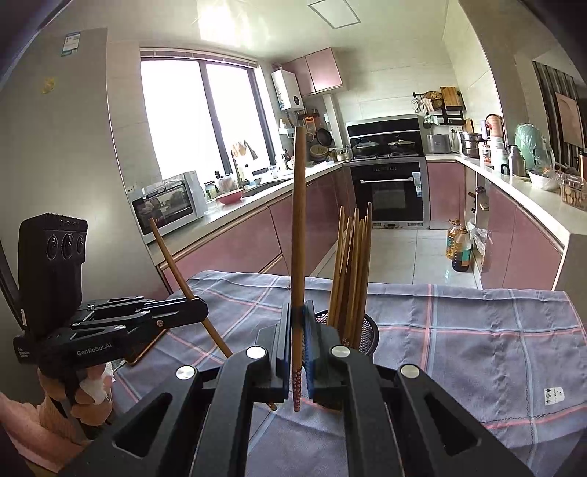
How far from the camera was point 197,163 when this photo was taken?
1581 millimetres

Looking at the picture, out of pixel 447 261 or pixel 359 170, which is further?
pixel 359 170

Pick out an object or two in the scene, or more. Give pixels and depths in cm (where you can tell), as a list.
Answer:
- cup [368, 336]: 22.0 cm
- slanted stick [172, 260]
- cloth [477, 330]: 23.9 cm

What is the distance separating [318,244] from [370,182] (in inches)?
38.62

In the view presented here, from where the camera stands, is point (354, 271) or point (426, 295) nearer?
point (354, 271)

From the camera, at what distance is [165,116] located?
1.244m

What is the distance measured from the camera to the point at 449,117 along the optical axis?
5.859 ft

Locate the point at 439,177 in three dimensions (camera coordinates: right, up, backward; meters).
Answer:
(1.435, 0.760, -1.807)

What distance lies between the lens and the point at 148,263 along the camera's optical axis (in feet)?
2.013

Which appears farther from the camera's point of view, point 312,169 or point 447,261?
point 312,169

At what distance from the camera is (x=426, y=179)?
1.901m

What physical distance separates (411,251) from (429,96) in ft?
6.079

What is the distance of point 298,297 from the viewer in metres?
0.113

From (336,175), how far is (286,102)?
107.2 cm

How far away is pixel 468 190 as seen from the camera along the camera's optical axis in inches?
58.32

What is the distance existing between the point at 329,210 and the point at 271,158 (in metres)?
0.967

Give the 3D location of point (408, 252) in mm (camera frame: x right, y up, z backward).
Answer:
(1021, 13, -1857)

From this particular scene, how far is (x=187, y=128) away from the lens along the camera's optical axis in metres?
1.449
